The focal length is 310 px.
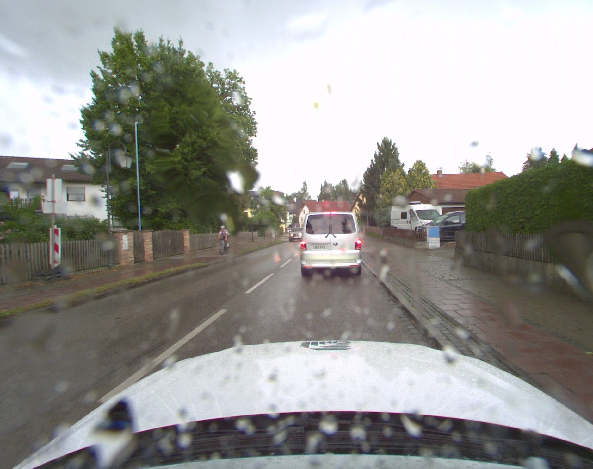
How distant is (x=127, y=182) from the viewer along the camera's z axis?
15.8 metres

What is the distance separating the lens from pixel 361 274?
341 inches

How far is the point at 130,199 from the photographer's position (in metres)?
16.4

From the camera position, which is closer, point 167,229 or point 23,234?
point 23,234

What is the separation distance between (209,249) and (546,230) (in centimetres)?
1953

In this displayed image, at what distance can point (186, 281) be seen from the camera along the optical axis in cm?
937

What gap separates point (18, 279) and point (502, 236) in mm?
12902

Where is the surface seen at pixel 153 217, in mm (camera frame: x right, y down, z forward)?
(-7937, -993, 17918)

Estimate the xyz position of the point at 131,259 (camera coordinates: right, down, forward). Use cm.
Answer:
(-673, 101, 1331)

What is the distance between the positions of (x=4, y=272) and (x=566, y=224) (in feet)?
42.2

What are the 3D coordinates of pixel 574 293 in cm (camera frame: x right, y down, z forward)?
(505, 106, 519)

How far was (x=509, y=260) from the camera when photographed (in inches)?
290

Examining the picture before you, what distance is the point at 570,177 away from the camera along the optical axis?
5.29 meters

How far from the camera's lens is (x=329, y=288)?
28.4 ft

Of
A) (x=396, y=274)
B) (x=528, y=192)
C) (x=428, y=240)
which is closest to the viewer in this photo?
(x=528, y=192)

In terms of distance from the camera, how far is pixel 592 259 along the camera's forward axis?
492 centimetres

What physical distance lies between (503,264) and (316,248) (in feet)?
16.5

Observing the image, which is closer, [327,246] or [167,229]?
[327,246]

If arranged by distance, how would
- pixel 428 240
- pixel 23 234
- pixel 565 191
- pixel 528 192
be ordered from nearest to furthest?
pixel 565 191 < pixel 528 192 < pixel 23 234 < pixel 428 240

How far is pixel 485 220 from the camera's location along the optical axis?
28.4 feet

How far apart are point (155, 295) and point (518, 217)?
8.72 m

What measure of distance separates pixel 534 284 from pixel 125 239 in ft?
45.1
